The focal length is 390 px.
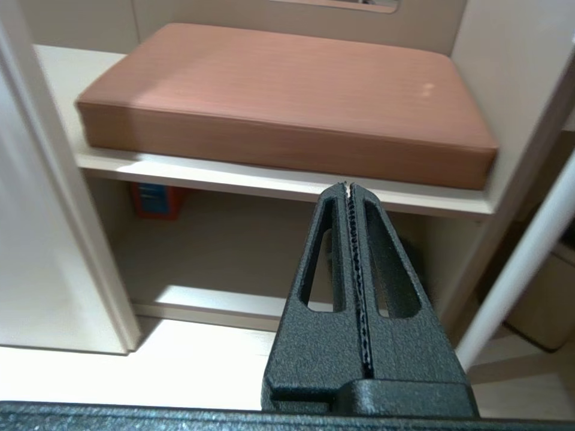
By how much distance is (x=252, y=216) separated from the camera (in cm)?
107.2

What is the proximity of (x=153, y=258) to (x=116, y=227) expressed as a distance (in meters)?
0.120

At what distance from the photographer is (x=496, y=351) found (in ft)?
2.911

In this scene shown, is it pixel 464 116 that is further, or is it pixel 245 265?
pixel 245 265

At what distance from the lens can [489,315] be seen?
65.5 centimetres

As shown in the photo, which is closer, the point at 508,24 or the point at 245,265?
the point at 508,24

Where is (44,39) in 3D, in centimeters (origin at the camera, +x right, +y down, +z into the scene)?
(-62.8, -45.5, 103.4)

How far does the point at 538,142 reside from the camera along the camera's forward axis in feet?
1.686

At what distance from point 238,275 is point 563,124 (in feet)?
2.338

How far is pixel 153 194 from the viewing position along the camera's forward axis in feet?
3.324

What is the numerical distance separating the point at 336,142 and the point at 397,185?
0.420 feet

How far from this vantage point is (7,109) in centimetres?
48.2

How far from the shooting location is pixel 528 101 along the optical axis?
0.526 meters

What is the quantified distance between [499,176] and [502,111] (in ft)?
0.355

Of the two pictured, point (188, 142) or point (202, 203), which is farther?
point (202, 203)

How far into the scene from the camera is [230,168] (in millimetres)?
660

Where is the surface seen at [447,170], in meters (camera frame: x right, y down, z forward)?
(0.263, -0.074, 0.622)
